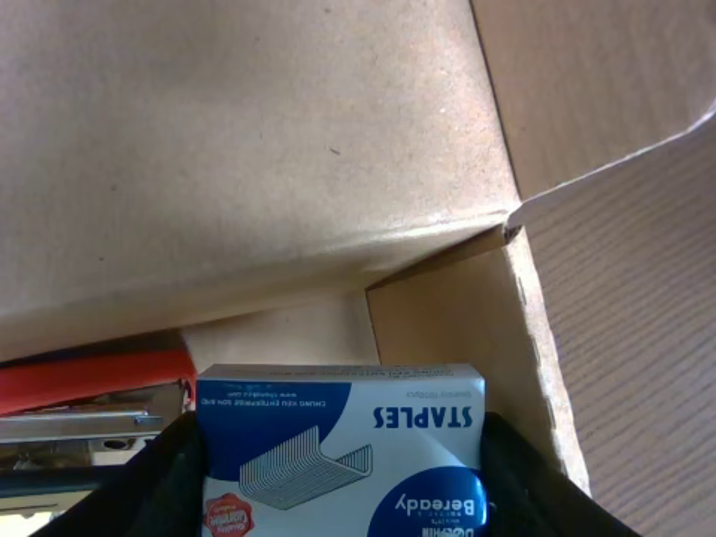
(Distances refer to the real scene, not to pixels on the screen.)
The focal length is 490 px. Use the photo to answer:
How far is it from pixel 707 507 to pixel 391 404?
189 mm

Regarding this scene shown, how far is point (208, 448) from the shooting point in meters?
0.082

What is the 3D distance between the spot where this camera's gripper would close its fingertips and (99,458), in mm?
75

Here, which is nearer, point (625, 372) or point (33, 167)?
point (33, 167)

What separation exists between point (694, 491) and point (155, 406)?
20.6cm

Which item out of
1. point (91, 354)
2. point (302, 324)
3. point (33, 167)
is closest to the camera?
point (33, 167)

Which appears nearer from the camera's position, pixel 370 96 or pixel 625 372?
pixel 370 96

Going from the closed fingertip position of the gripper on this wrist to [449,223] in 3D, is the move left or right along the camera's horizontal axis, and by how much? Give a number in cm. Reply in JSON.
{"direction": "right", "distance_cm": 2.0}

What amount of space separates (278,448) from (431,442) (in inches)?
1.03

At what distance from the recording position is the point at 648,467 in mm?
193

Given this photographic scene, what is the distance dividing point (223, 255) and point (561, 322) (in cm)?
15.9

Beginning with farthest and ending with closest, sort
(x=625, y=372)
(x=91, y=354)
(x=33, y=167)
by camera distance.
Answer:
(x=625, y=372)
(x=91, y=354)
(x=33, y=167)

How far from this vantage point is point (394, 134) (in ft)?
0.258

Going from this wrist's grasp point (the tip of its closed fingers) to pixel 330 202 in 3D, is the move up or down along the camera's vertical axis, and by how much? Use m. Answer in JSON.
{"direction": "up", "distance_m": 0.044}

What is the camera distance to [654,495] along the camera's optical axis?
192 millimetres

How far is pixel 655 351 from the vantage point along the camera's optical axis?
0.658 ft

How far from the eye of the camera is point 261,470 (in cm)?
8.2

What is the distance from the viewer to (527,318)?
82 mm

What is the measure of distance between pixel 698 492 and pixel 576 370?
2.78 inches

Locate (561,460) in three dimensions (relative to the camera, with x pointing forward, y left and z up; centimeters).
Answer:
(8.1, -3.4, -3.2)

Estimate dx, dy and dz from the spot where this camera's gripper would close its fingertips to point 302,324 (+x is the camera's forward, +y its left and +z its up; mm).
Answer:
(77, 15, 14)

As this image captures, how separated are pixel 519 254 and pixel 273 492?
58 mm

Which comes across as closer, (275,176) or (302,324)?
(275,176)

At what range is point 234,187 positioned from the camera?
7.3cm

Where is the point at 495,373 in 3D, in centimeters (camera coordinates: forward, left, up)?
(9.4, -2.6, -2.0)

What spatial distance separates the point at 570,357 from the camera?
192 millimetres

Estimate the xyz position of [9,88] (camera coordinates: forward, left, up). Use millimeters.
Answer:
(68, 51, 26)
